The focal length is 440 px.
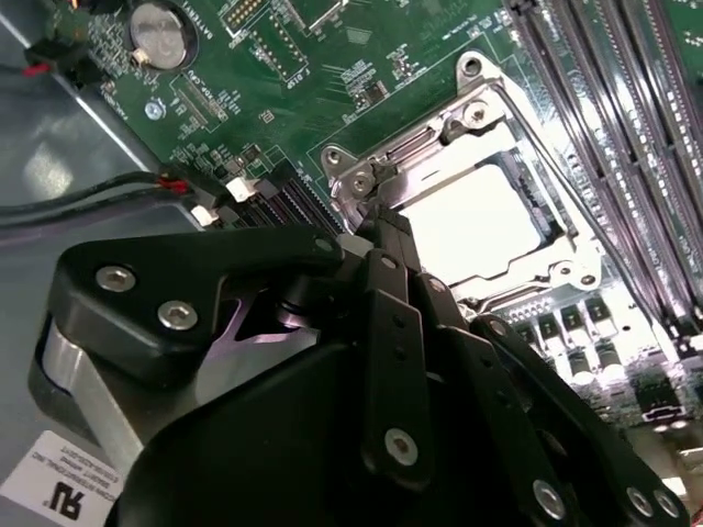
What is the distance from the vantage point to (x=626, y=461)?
85 mm

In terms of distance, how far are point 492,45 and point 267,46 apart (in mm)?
72

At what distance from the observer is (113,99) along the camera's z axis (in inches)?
6.47

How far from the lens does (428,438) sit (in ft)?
0.221

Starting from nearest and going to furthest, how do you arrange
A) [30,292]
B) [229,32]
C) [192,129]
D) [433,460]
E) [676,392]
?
[433,460]
[30,292]
[229,32]
[192,129]
[676,392]

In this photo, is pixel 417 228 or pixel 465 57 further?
pixel 417 228

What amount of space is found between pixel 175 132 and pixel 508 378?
14.7cm

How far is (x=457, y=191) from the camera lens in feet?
0.495

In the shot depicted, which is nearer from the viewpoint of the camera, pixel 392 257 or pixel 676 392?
pixel 392 257

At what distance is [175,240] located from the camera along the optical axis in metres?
0.088

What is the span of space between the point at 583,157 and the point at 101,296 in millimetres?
143

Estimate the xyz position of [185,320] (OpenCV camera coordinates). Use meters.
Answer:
(-0.028, 0.010, 0.072)

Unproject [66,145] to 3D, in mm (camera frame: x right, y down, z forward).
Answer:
(-98, -40, 149)

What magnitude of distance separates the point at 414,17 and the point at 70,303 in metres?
0.120

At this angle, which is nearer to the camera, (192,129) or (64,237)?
(64,237)

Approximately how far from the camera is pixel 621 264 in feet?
0.533

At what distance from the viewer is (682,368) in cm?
18.6

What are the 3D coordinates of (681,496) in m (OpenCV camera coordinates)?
(0.146, 0.104, 0.191)

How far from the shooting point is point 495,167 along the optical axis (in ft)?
0.469

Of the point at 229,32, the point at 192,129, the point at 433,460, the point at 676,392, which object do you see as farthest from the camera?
the point at 676,392

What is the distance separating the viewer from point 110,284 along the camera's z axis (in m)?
0.071

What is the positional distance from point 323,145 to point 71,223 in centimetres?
8.4

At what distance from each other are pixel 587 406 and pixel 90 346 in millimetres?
102
